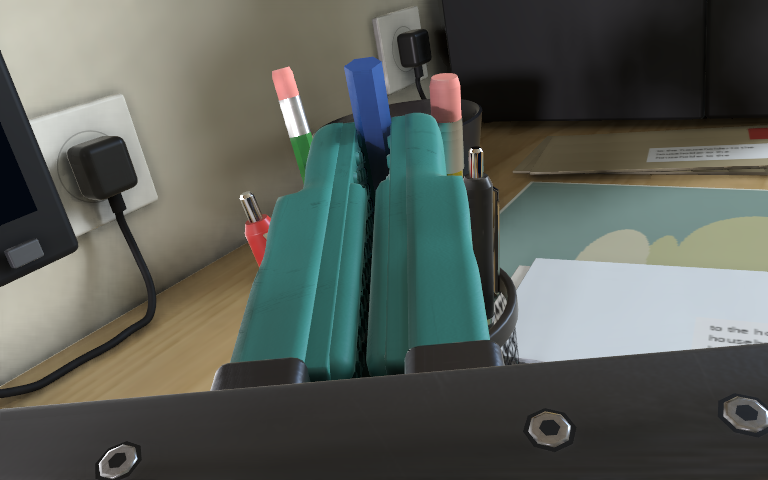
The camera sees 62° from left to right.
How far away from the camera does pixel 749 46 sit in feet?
1.94

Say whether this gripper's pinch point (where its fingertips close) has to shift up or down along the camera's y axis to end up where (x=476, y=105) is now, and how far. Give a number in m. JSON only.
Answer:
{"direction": "up", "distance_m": 0.093}

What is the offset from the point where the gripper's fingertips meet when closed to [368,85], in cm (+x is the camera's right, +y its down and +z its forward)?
(-0.3, -1.5, -2.0)

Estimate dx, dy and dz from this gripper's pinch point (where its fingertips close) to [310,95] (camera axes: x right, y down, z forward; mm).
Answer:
(-72, -126, 474)

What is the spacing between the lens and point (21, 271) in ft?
1.06

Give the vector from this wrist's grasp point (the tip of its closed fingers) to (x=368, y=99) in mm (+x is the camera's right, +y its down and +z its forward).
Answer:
(-3, -13, -19)

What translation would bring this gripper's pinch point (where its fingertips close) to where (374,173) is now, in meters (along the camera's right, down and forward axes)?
(-0.002, 0.001, -0.008)

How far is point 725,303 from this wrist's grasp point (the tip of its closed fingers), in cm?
25.7

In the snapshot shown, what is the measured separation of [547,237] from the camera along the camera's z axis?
18.22 inches

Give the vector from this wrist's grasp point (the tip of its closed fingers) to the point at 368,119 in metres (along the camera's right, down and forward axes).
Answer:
(-0.003, -0.009, -0.016)

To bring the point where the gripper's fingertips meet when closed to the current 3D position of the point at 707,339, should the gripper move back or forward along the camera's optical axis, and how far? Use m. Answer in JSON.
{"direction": "forward", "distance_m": 0.154}

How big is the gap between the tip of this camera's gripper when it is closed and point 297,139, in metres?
0.08

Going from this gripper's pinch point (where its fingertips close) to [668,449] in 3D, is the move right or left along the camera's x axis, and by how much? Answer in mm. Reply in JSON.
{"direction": "right", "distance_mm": 26}

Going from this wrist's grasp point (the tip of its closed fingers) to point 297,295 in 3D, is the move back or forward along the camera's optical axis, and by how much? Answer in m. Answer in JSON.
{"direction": "back", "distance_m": 0.056}

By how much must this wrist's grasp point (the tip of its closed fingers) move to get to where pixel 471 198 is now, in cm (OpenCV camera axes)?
(2.7, 0.4, 4.3)

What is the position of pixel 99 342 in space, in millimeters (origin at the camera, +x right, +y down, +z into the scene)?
(-198, 71, 442)

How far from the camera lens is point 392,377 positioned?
0.07 meters

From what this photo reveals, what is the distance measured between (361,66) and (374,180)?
0.03 metres
